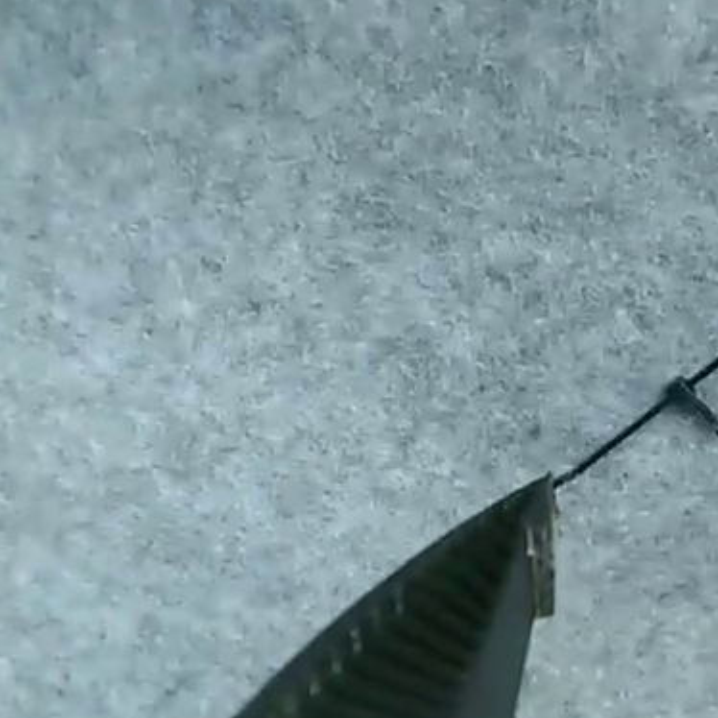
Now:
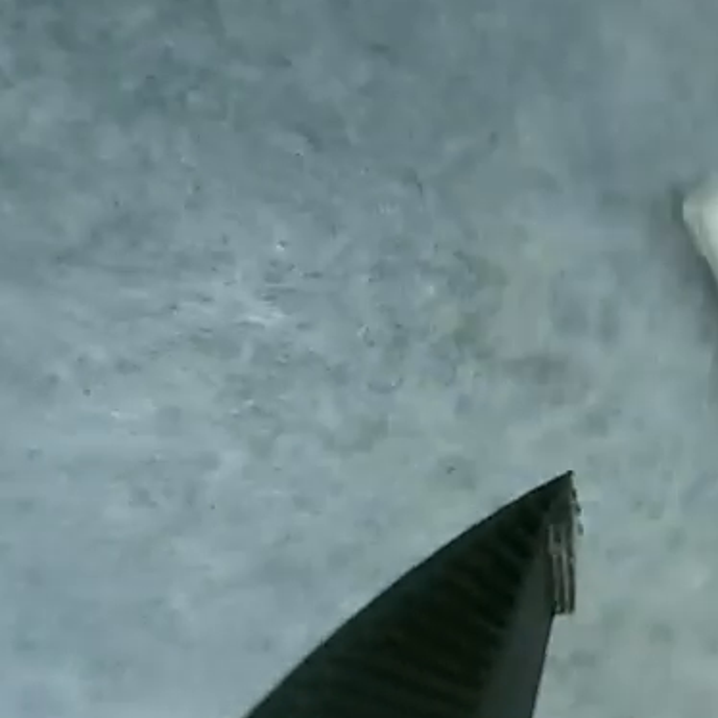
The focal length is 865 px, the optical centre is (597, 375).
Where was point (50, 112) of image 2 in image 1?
out of view
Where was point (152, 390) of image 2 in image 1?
out of view
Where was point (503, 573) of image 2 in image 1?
on the gripper
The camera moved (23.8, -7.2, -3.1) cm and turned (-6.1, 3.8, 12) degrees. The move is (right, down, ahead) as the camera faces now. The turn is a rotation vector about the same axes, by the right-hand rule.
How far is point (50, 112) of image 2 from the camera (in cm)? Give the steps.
Same point in image 1: out of view, so can't triangulate
Depth ≈ 14.2 cm
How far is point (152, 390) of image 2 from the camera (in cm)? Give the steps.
Same point in image 1: out of view, so can't triangulate
Depth ≈ 16.3 cm
